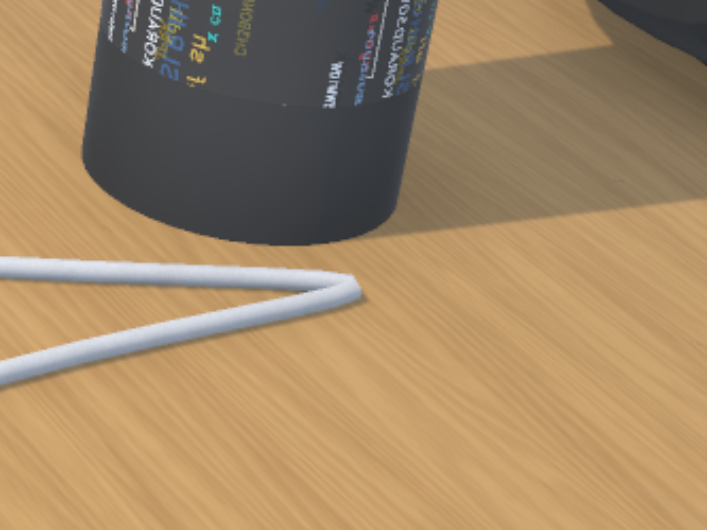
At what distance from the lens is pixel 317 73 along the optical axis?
634 millimetres

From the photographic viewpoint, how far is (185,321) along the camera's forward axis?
1.964ft

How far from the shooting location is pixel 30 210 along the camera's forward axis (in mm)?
648

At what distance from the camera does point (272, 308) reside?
24.16 inches

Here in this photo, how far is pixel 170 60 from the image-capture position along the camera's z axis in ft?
2.090

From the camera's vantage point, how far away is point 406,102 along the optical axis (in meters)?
0.662

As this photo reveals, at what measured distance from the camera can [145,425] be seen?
563 mm

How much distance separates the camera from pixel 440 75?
0.781 meters

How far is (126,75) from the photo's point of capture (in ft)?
2.130
